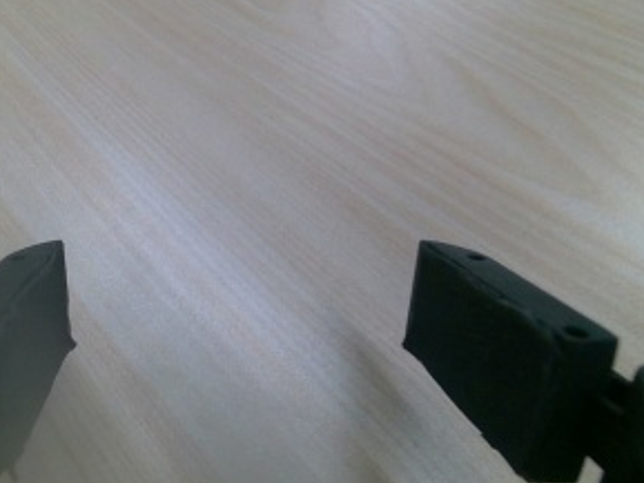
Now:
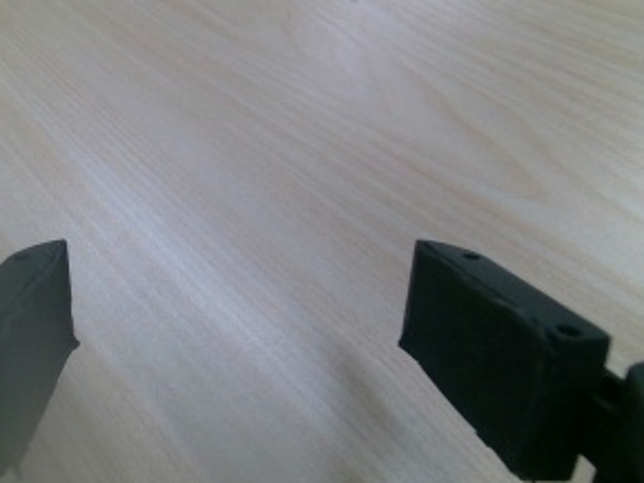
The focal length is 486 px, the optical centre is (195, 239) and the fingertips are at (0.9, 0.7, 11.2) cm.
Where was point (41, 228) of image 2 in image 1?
[63, 221]
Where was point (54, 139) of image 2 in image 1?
[76, 127]
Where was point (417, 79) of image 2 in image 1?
[460, 68]
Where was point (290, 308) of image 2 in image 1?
[323, 307]
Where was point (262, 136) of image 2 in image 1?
[296, 128]
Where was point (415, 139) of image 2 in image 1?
[459, 132]
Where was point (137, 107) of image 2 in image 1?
[163, 95]
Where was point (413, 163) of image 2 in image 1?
[457, 158]
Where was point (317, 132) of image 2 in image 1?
[354, 124]
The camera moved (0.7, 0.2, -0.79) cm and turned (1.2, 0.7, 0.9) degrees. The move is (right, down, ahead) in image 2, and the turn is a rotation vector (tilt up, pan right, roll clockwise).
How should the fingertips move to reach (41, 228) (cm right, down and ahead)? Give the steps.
In image 1: (63, 221)
Lens distortion: small
Corrected for the turn = (63, 221) rotated by (-1.2, -0.7, -0.9) degrees = (56, 233)
Parallax in x = 56 − 41 = 15 px
Pixels from centre = 56 − 195 = -139 px
Depth = (focal length × move right − pixels from centre × move ahead) / parallax = (486 × 0.7 − (-139) × (-0.79)) / 15 = (340.2 − 109.81) / 15 = 230.39 / 15 = 15.4 cm
Right of the camera = (x − centre x) × depth / focal length = (41 − 195) × 15.4 / 486 = -4.9 cm
Down from the camera = (y − centre y) × depth / focal length = (228 − 239) × 15.4 / 486 = -0.3 cm
From the fingertips = (right, down, depth) − fingertips = (-4.9, -0.3, 15.4) − (0.9, 0.7, 11.2) = (-5.8, -1.0, 4.2) cm
Would closing now pinch that exact spot? no
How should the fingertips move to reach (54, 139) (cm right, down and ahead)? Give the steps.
In image 1: (76, 127)
Lens distortion: small
Corrected for the turn = (76, 127) rotated by (-1.2, -0.7, -0.9) degrees = (69, 139)
Parallax in x = 69 − 54 = 15 px
Pixels from centre = 69 − 195 = -126 px
Depth = (focal length × move right − pixels from centre × move ahead) / parallax = (486 × 0.7 − (-126) × (-0.79)) / 15 = (340.2 − 99.54) / 15 = 240.66 / 15 = 16.0 cm
Right of the camera = (x − centre x) × depth / focal length = (54 − 195) × 16.0 / 486 = -4.6 cm
Down from the camera = (y − centre y) × depth / focal length = (139 − 239) × 16.0 / 486 = -3.3 cm
From the fingertips = (right, down, depth) − fingertips = (-4.6, -3.3, 16.0) − (0.9, 0.7, 11.2) = (-5.5, -4.0, 4.8) cm
Would closing now pinch that exact spot? no
